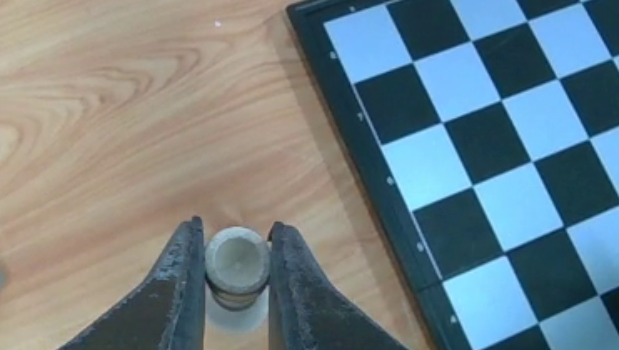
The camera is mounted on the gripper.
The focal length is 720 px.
Operator: Is the spot at pixel (613, 59) in excess of 30 cm from the lens?
Robot: Yes
Operator: How far does the camera sit from the spot at pixel (549, 112)? Tell me briefly.
Robot: The camera is 38.8 cm from the spot at pixel (549, 112).
Operator: How far off is the spot at pixel (99, 7) from whoever took this picture? Tell me briefly.
Robot: About 37.7 cm from the camera.
Operator: Guess how far the spot at pixel (431, 305) is from the lens. Tell me briefly.
Robot: Estimated at 35.2 cm.
Operator: How far is the spot at pixel (232, 114) from where the picture was taken? Tell me briefly.
Robot: Depth: 37.7 cm.
Operator: What distance is the spot at pixel (294, 260) from the camera at? Tell me briefly.
Robot: Looks like 11.9 cm.
